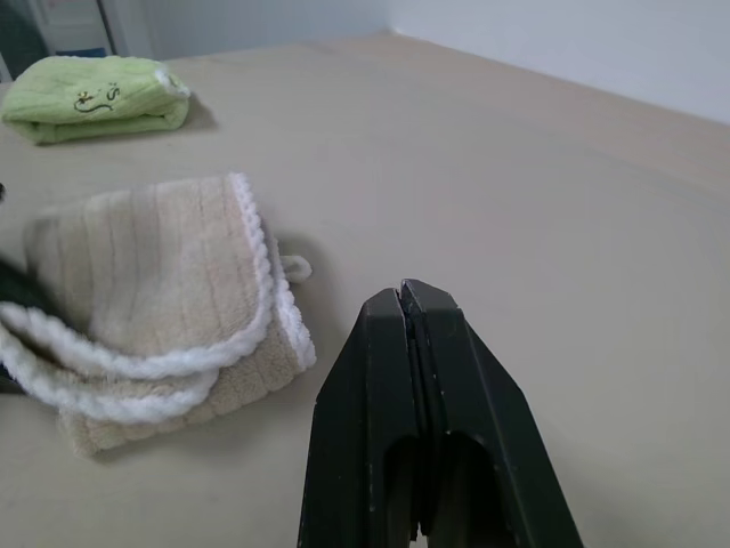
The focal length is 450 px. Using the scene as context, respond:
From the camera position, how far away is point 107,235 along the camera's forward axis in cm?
21.9

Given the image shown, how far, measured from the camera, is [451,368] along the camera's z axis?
6.6cm

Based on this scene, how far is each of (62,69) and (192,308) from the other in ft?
1.41

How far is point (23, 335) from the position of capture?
16.4 cm

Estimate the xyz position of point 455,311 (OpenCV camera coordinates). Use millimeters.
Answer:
(16, 7, 76)

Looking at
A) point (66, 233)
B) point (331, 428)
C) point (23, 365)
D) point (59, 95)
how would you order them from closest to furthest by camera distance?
1. point (331, 428)
2. point (23, 365)
3. point (66, 233)
4. point (59, 95)

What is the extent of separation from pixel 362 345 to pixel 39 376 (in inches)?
5.54

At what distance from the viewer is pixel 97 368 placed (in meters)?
0.16

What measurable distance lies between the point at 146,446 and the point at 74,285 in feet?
0.27

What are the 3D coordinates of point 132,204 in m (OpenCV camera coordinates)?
(-0.117, -0.034, 0.232)

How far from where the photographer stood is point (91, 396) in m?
0.16

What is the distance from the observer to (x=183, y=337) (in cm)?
17.5

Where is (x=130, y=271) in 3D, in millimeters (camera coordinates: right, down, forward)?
(-106, 0, 209)

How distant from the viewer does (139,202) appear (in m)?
0.23

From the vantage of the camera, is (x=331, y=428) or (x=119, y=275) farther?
(x=119, y=275)

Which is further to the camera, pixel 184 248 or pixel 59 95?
pixel 59 95

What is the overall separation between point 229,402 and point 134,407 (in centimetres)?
3.5

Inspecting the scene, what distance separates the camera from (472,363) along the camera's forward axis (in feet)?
0.22

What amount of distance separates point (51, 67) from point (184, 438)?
47.2cm

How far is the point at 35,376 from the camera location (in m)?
0.15

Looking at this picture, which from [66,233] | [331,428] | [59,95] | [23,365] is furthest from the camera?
[59,95]

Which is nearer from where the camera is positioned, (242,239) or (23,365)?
(23,365)

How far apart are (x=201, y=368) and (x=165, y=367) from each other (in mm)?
13
